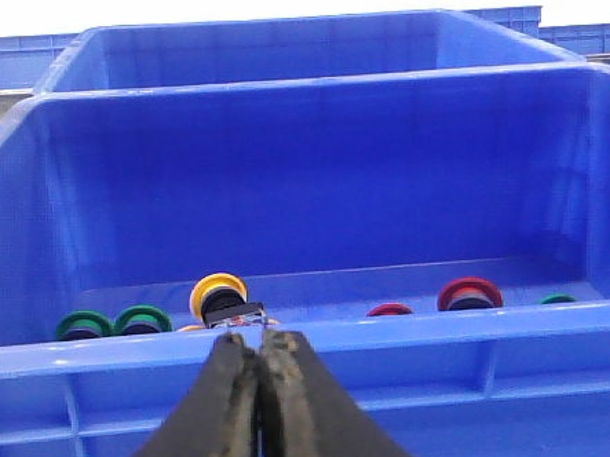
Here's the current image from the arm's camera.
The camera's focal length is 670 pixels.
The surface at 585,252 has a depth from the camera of 54.4 centimetres.
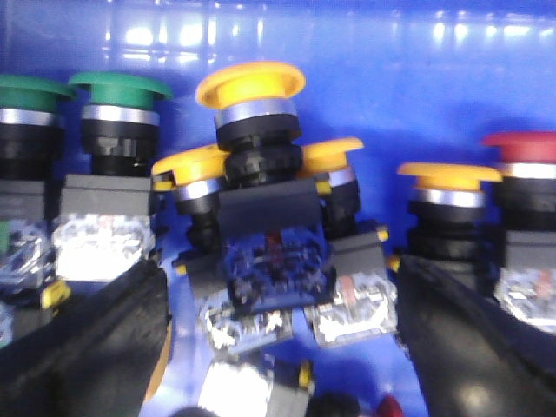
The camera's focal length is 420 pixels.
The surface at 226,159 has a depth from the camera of 14.8 centimetres.
